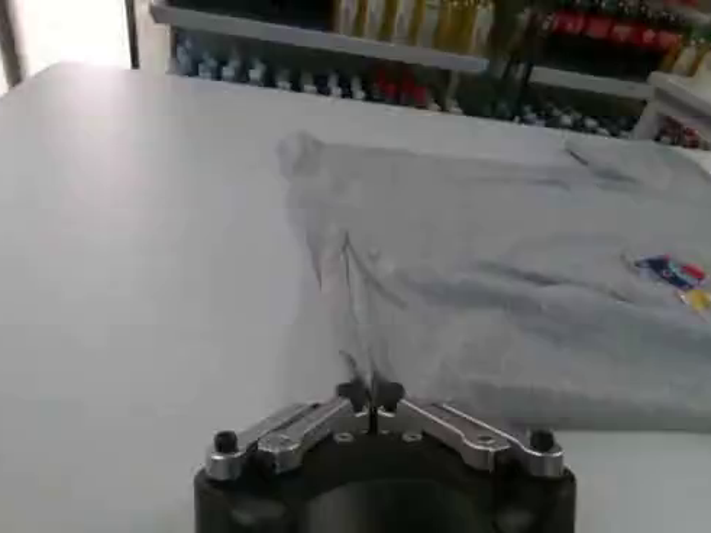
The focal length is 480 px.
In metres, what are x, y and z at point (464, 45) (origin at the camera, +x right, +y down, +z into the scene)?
(0.293, -0.598, 1.305)

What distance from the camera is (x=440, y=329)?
0.871ft

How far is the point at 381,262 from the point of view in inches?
12.40

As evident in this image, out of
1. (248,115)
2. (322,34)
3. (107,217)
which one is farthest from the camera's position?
(322,34)

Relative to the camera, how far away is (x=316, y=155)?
0.44 metres

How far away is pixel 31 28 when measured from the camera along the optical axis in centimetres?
169.4

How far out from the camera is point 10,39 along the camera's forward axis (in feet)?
5.50

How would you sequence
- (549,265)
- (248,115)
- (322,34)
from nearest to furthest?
(549,265) < (248,115) < (322,34)

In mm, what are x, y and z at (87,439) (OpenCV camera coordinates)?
(-110, 71, 190)

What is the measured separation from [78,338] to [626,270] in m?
0.38

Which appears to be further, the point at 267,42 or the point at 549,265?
the point at 267,42

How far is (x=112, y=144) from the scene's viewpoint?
401mm

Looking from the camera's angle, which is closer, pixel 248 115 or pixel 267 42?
pixel 248 115

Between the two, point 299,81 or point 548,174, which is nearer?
point 548,174

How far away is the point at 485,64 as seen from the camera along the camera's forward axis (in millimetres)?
1316

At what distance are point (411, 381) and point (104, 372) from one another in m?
0.14

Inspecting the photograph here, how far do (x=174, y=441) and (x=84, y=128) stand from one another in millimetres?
337

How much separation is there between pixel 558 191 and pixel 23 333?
0.45 meters

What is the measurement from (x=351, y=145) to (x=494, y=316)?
0.26 m

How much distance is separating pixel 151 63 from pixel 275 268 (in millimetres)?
1362

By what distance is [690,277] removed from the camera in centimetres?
38.8

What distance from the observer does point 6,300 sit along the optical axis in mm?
241

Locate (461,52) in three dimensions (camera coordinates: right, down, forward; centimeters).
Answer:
(28.7, -58.2, 131.3)
